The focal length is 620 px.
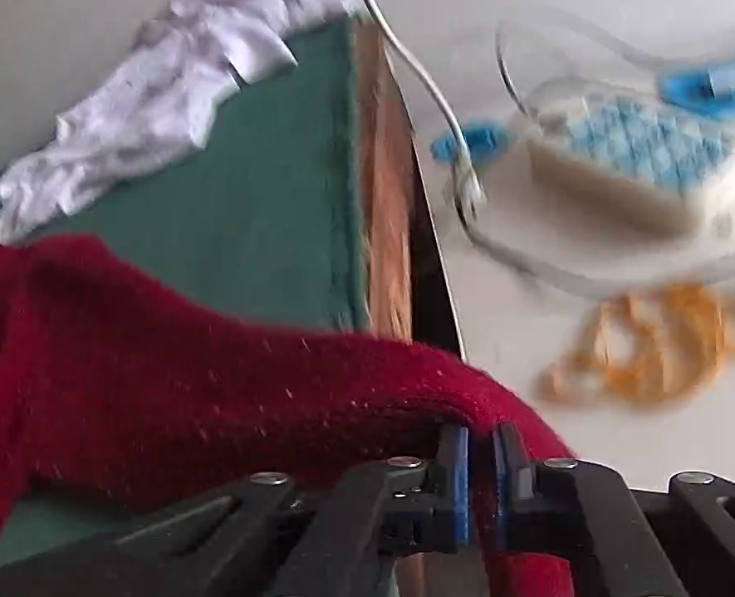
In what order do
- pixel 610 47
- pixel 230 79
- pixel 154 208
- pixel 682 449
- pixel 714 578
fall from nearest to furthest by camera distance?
pixel 714 578 < pixel 682 449 < pixel 154 208 < pixel 230 79 < pixel 610 47

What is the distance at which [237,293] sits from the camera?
29.2 cm

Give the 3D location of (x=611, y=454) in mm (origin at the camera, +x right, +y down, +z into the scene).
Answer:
(119, 79, 282)

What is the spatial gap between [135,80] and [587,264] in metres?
0.451

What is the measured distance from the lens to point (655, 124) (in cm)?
37.9

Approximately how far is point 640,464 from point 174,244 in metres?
0.282

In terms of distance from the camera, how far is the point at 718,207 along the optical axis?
1.120ft

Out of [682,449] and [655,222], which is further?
[655,222]

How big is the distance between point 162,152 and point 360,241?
0.784 ft

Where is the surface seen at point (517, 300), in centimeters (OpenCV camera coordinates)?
(9.2, 0.1, 37.2)

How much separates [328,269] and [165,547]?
0.689 ft

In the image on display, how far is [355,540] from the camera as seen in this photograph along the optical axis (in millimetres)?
73

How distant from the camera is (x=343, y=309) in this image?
0.834ft

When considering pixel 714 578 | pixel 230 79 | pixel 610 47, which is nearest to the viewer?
pixel 714 578

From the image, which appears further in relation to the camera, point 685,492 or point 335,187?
point 335,187

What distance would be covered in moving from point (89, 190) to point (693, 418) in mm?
455

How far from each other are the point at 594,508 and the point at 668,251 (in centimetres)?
32.6

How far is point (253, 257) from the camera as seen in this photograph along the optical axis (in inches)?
12.11

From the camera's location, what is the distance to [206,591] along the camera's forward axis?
61mm

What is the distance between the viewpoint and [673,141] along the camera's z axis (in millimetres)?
360

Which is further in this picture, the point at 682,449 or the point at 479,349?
the point at 479,349

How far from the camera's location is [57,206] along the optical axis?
1.523ft

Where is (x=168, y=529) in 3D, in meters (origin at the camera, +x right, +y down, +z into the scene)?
(-0.027, 0.030, 0.075)
